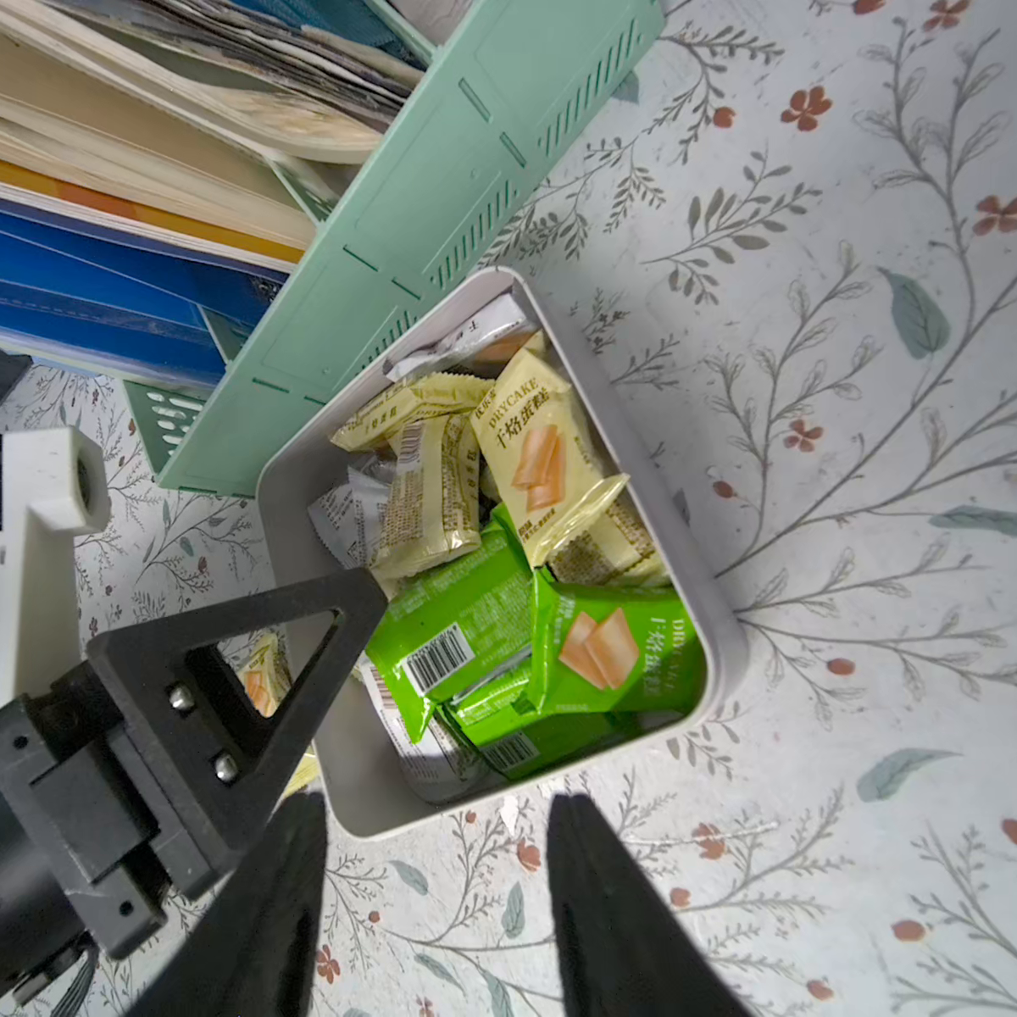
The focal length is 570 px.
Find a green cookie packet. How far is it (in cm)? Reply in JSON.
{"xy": [615, 641], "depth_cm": 21.2}
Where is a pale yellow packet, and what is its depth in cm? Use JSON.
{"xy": [441, 393], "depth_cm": 25.6}
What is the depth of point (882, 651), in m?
0.200
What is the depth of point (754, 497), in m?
0.229
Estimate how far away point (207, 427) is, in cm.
30.9
